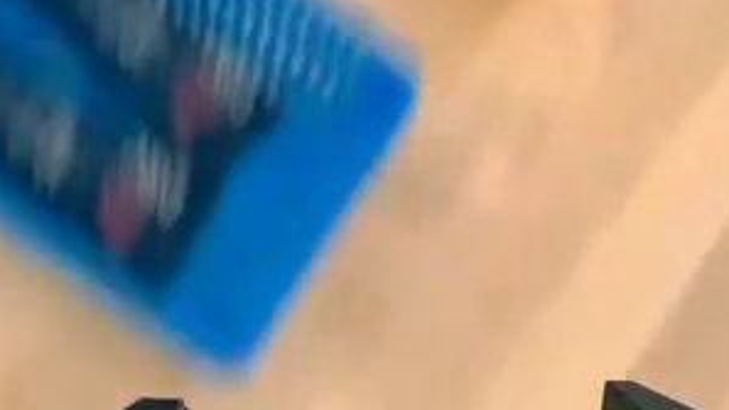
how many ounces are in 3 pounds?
there are 48 ounces in 3 pounds.
What's the depth to pixel (374, 251)? (Unit: meters) Just the number.
0.305
Let me know the depth of the point seen at (62, 143). (Unit: meters) Just the number.
0.261
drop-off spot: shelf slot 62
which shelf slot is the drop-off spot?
it's shelf slot 62.
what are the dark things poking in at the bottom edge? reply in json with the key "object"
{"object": "gripper tips"}
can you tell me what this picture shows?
it's a blurry close-up of a blue rectangular item with dark, white and reddish patches, over a tan surface, with two dark gripper tips just showing at the bottom edge.
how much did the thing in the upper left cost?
i can't tell its price from a photo.
depth of pixel (379, 8)
(Unit: meters) Just the number.
0.329
What depth does the camera see pixel (543, 25) at? (Unit: meters) Just the number.
0.359
